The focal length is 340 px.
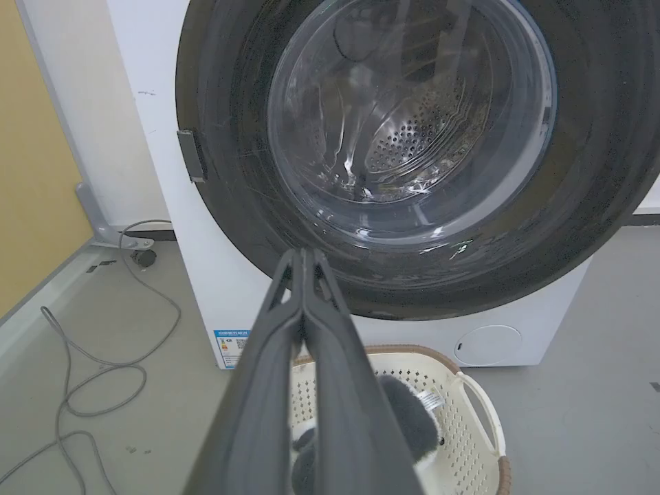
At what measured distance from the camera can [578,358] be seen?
693mm

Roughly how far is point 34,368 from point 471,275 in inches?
36.87

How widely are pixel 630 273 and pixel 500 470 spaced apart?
0.801 m

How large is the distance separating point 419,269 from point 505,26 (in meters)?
0.288

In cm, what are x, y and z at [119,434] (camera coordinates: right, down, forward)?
(-38.6, 34.5, 59.1)

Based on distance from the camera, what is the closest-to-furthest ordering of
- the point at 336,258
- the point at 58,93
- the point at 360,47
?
the point at 360,47, the point at 336,258, the point at 58,93

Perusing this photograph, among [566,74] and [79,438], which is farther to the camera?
[79,438]

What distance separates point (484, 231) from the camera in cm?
41.6

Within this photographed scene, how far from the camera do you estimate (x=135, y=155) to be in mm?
964

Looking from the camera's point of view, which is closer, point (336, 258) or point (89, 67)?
point (336, 258)

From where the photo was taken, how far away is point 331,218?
1.602 feet

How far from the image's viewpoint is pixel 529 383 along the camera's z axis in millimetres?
655

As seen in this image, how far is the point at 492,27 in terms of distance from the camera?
1.160 ft

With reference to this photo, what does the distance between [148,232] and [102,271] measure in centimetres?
18.9

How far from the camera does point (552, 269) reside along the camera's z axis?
394mm

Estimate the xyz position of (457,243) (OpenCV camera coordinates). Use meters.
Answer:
(0.159, -0.005, 0.430)

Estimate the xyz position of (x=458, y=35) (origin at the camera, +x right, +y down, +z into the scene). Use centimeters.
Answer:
(14.3, -23.6, 36.8)

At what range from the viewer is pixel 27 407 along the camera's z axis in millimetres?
638

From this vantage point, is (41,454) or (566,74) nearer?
(566,74)

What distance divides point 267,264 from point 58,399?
592mm

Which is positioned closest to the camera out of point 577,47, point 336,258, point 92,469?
point 577,47

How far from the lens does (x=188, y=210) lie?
0.454 m

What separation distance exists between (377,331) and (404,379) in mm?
88
